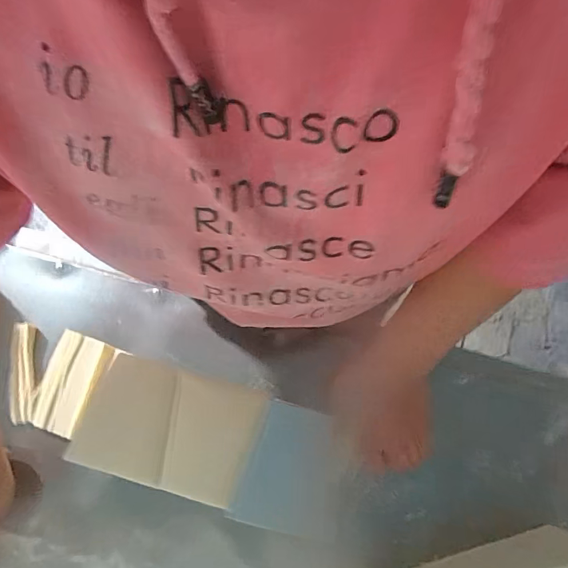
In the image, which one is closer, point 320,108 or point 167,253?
point 320,108

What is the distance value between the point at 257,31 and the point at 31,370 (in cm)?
45.9

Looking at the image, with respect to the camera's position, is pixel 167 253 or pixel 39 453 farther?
pixel 39 453

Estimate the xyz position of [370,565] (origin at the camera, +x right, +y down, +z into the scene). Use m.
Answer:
(0.090, 0.302, 0.433)

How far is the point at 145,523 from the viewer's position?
0.426 m

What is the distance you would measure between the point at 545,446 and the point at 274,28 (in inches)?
20.27

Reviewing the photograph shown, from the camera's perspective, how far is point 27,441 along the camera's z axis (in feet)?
1.471

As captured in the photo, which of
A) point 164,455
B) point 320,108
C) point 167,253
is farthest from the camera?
point 164,455

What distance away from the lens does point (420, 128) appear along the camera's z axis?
0.179m

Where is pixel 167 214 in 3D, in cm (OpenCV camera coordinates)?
(-6.5, -3.7, 22.9)

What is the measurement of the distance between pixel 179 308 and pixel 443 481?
1.175 ft

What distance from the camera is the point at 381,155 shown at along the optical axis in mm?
192

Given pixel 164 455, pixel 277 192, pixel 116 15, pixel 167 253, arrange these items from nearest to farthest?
1. pixel 116 15
2. pixel 277 192
3. pixel 167 253
4. pixel 164 455

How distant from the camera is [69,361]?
0.460 m

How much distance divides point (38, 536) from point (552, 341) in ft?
4.790

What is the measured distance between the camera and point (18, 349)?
46.5 centimetres

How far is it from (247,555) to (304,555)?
61mm

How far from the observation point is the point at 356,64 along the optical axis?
0.161 m

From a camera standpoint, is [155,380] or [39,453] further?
[39,453]

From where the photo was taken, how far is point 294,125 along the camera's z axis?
0.182m

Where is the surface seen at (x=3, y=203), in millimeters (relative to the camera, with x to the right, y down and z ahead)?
(-203, -56, 296)

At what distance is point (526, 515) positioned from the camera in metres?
0.444

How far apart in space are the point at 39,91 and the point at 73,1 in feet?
0.156
